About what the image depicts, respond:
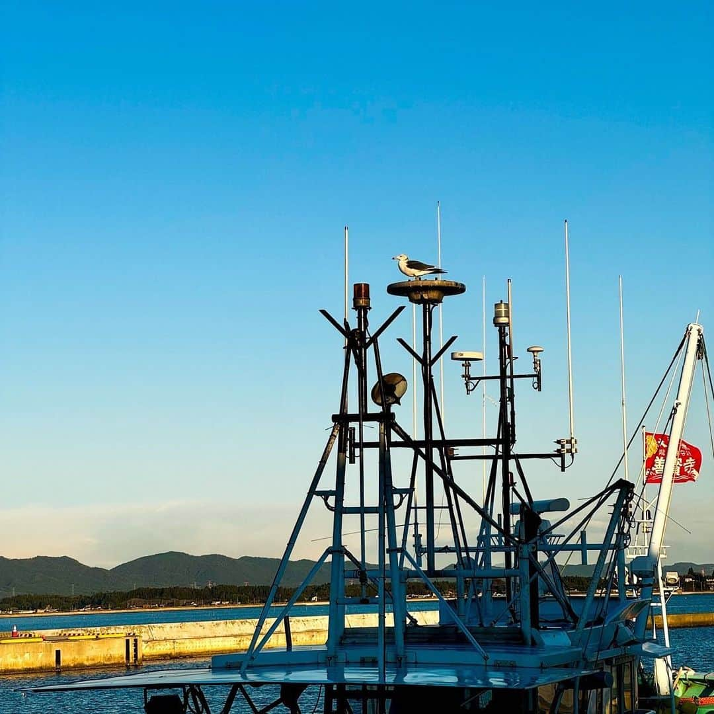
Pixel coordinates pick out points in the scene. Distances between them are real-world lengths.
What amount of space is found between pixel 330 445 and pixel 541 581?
12.8m

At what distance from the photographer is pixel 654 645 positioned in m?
28.6

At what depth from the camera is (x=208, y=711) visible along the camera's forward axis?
19.0 m

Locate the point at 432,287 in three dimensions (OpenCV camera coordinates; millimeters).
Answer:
(1479, -1375, 23891)

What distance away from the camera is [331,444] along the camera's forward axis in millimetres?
21406

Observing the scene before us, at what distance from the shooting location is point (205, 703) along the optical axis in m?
19.1

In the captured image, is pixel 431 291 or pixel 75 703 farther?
pixel 75 703

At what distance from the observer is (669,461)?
1753 inches

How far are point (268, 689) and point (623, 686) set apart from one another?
54.7 metres

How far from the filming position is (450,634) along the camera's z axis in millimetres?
21656

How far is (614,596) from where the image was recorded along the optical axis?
30844 mm

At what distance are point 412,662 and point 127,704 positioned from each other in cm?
5601

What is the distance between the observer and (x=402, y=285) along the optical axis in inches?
951

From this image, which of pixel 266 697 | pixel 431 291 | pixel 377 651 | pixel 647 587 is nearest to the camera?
pixel 377 651

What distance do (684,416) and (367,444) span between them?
1001 inches

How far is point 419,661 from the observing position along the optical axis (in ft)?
66.3

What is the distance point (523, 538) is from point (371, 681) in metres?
6.00

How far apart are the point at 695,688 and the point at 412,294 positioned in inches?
1105

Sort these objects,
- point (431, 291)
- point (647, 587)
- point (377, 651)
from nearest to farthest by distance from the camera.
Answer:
point (377, 651), point (431, 291), point (647, 587)

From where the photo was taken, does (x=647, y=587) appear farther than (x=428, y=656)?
Yes

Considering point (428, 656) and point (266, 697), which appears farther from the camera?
point (266, 697)

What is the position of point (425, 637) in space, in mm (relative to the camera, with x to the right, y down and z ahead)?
(1232, 5051, 21812)

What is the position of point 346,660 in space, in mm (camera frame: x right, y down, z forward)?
(-187, 5202, 20797)
